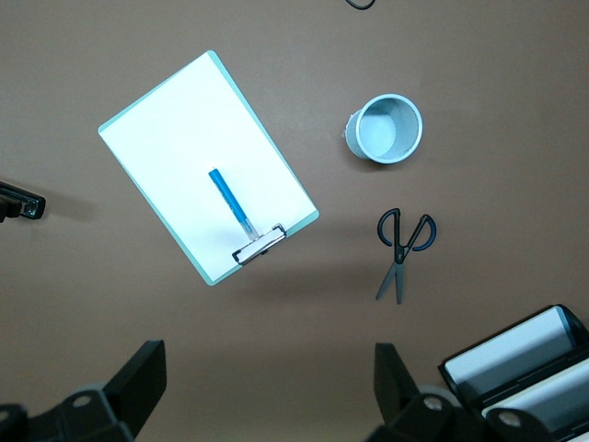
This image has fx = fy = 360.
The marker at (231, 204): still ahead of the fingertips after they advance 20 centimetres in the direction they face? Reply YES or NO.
YES
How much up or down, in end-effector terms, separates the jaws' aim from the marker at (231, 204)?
That's 4.1 centimetres up, gripper frame.
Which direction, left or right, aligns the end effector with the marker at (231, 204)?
Left, no doubt.
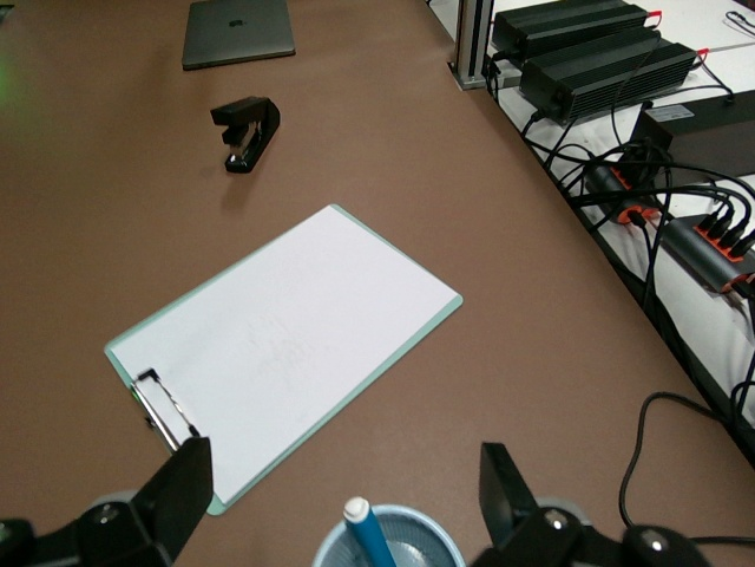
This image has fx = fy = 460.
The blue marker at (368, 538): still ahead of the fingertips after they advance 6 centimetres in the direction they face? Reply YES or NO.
YES
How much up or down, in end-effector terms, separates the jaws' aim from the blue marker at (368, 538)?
That's 9.3 centimetres down, gripper frame.
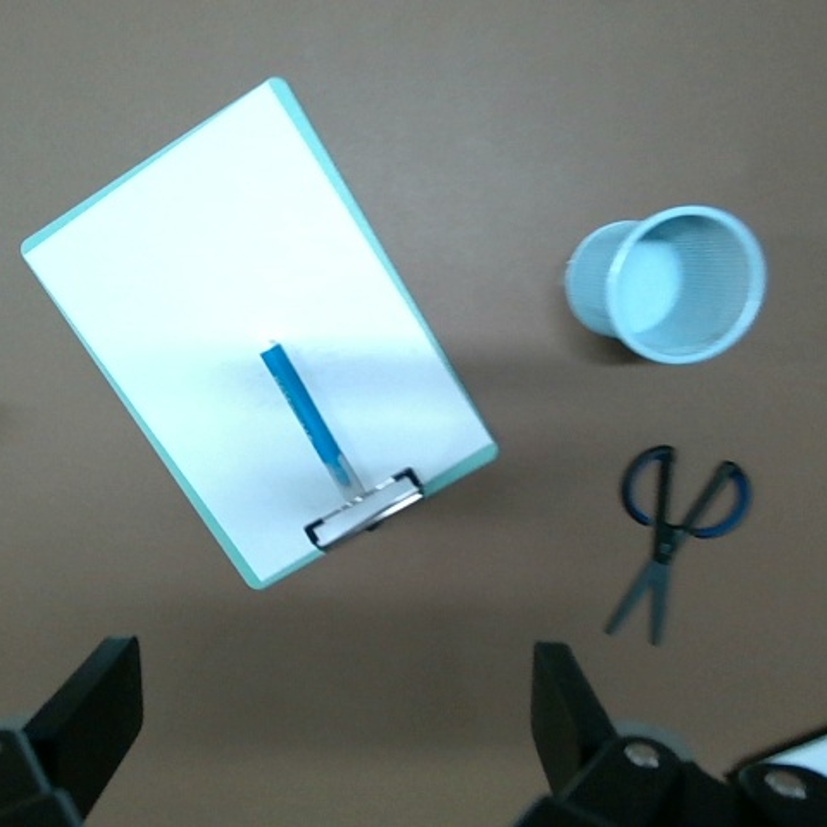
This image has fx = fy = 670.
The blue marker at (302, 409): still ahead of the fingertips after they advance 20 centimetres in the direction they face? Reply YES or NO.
YES
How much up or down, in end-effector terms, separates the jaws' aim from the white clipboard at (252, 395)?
That's 3.7 centimetres up, gripper frame.
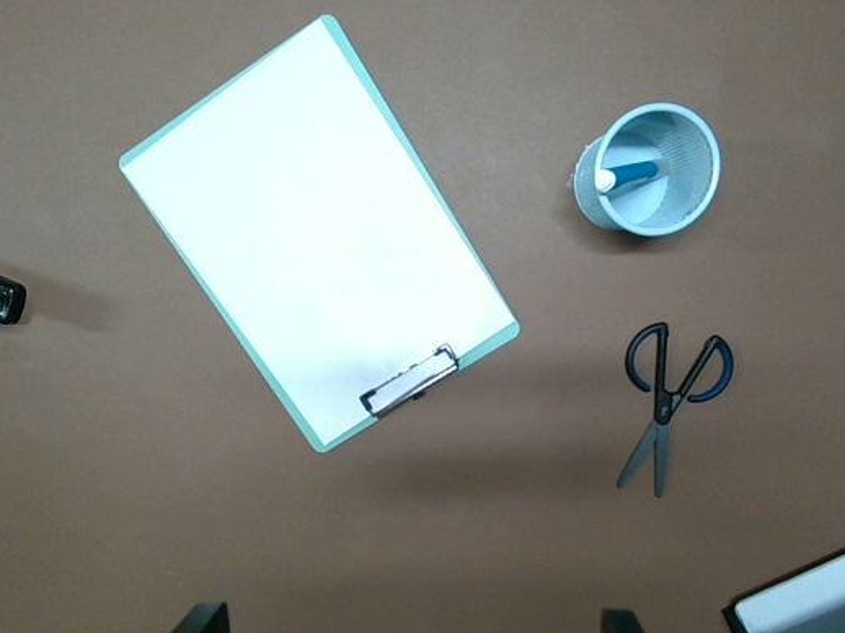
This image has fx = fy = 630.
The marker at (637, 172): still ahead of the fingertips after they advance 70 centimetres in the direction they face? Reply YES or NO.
NO
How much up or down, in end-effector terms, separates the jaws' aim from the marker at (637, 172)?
That's 18.9 centimetres up, gripper frame.
